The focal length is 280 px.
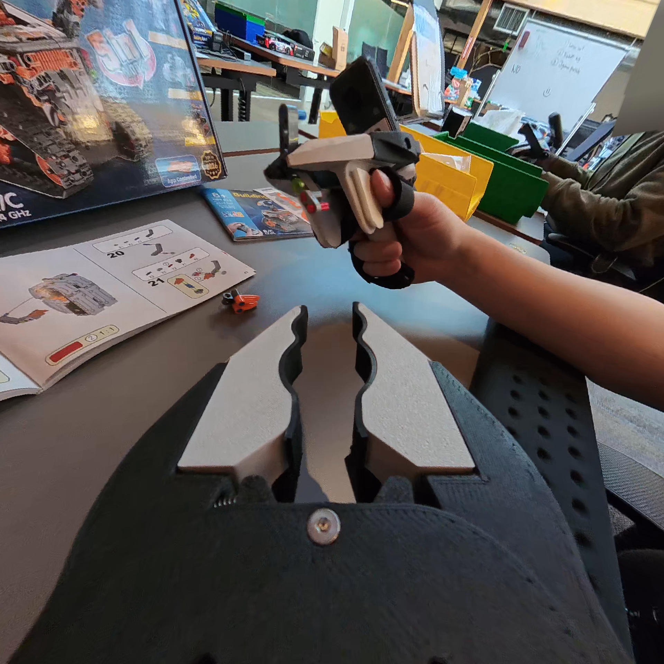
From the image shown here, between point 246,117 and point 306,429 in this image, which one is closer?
point 306,429

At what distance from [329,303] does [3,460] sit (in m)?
0.24

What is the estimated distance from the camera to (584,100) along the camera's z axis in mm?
2593

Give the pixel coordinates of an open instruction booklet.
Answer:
(108, 287)

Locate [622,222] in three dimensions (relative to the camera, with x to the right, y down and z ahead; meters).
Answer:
(0.726, -0.272, 0.696)

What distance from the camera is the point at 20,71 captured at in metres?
0.20

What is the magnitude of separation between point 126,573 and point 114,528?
0.01 metres

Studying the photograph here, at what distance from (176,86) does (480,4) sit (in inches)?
306.36

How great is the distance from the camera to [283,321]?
11.7 centimetres

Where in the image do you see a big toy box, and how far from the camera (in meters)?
(108,100), 0.250 meters

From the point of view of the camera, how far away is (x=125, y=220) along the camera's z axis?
0.29m

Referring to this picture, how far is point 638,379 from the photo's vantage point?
256 mm

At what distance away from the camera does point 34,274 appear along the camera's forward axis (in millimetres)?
207

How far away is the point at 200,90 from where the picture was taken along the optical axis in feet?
1.05

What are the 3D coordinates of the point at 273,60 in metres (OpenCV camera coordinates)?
(-0.388, -1.810, 1.854)

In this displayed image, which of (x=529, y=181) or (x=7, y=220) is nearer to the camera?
(x=7, y=220)

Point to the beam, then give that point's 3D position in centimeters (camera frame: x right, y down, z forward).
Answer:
(285, 129), at (-2.6, -11.1, 15.3)

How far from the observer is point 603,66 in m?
2.45

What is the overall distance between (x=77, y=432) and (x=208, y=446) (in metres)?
0.14

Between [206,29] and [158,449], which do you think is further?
[206,29]
